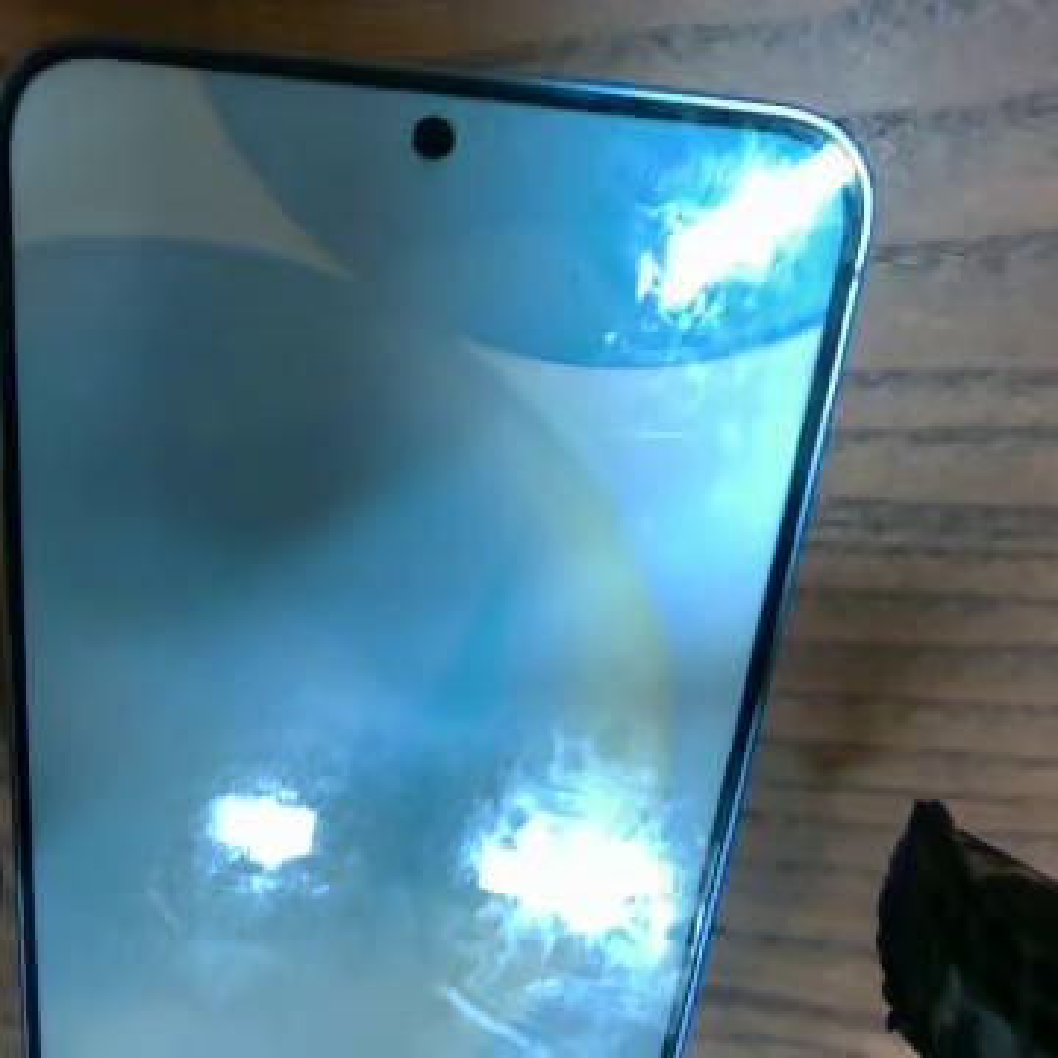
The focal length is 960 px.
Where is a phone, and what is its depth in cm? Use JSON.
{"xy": [424, 312], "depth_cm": 8.4}
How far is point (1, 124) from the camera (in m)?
0.082
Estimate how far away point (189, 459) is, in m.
0.088
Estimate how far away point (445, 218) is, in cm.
8.1
